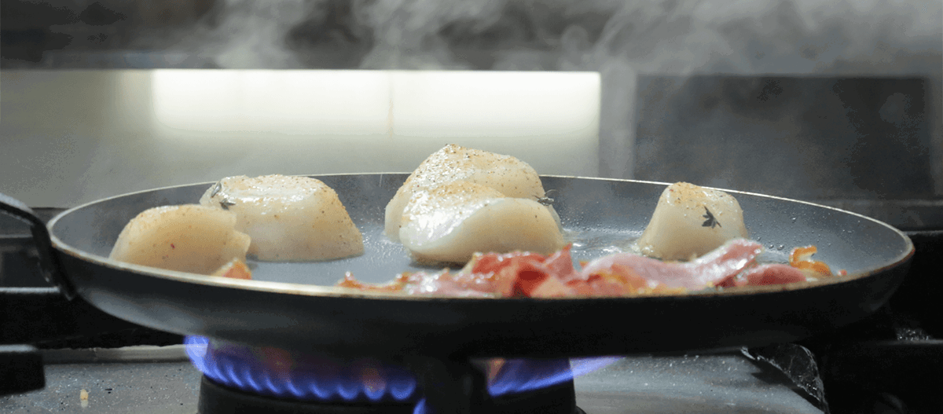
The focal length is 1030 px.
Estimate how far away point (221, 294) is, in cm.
27.0
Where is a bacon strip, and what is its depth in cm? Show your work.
Pixel: (595, 273)
Edges: (339, 285), (798, 269)
Apparent span = sqrt((798 - 339)^2 + (285 - 269)^2) = 459 px
Real span ≈ 13.2 cm
Depth = focal length * real span / apparent span = 1030 * 13.2 / 459 = 29.6 cm
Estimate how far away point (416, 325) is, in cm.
26.4
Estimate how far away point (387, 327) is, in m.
0.265
